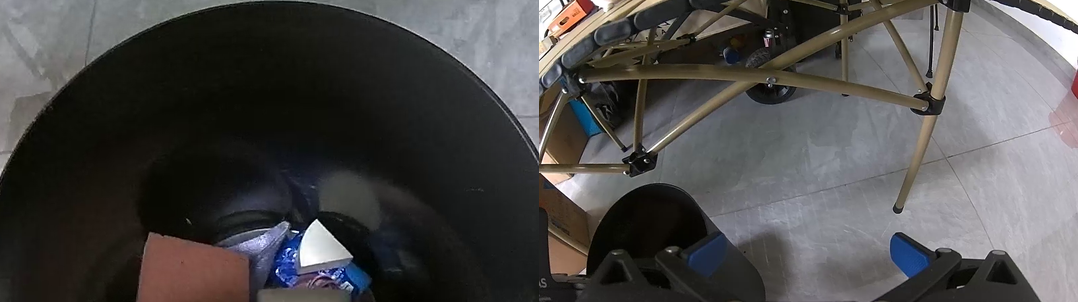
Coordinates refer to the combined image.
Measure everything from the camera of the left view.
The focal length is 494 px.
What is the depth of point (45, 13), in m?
0.530
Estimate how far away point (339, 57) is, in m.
0.218
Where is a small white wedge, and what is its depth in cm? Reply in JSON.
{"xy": [325, 246], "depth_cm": 40.6}
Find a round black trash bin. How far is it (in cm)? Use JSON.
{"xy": [428, 79], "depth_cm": 20.4}
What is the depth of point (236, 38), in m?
0.207
